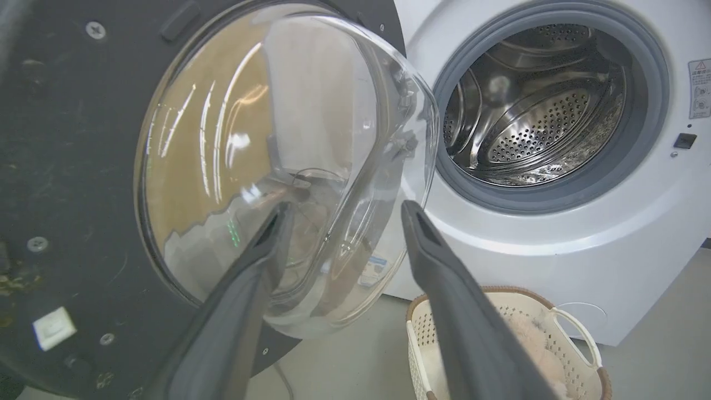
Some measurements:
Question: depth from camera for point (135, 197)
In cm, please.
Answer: Approx. 16.0 centimetres.

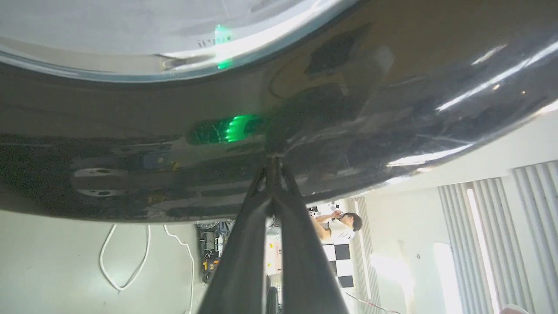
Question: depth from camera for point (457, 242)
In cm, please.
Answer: Approx. 237.8 centimetres.

